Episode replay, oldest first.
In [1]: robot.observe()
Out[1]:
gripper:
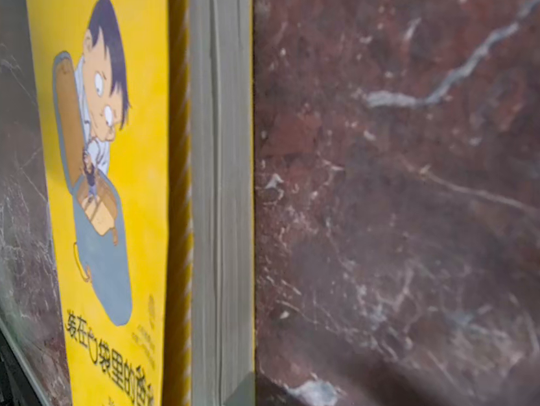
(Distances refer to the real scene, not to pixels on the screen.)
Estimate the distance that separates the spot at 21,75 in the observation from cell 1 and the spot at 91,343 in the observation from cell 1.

Best guess: 6.6 inches.

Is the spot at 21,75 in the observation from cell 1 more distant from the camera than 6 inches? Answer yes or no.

yes

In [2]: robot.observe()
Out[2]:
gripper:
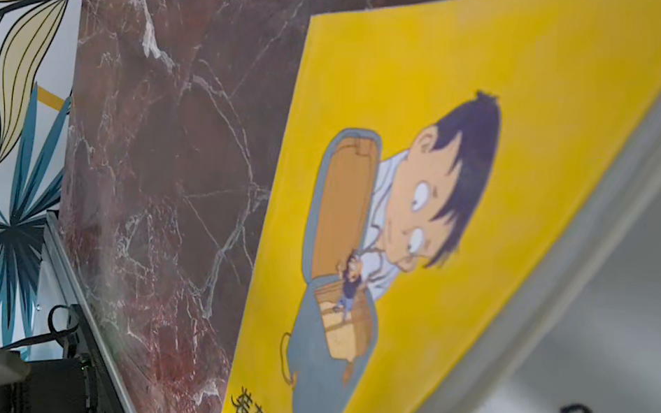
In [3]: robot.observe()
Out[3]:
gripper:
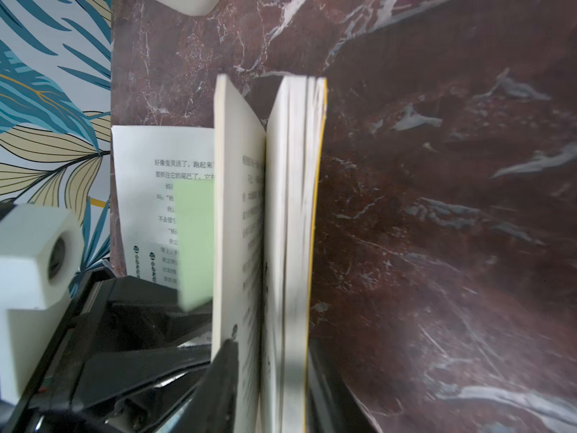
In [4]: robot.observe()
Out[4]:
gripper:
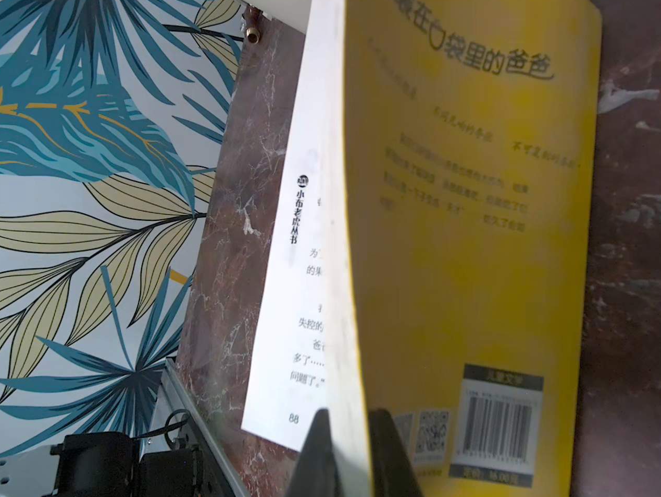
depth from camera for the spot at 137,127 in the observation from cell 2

Its depth is about 14.1 inches.

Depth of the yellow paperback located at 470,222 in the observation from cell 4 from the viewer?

It's roughly 4.9 inches from the lens.

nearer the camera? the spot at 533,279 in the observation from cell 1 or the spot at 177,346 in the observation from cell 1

The spot at 533,279 in the observation from cell 1 is the nearer one.

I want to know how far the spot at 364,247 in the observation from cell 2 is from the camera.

It's about 6.6 inches away.

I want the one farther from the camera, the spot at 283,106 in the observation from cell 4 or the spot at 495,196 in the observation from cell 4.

The more distant is the spot at 283,106 in the observation from cell 4.

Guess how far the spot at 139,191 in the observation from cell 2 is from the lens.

13.8 inches or so.

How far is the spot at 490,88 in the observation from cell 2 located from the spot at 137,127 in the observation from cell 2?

11.3 inches or so.

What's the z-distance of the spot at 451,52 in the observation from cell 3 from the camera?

Its depth is about 5.6 inches.

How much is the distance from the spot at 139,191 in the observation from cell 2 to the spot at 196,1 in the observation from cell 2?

Approximately 5.3 inches.

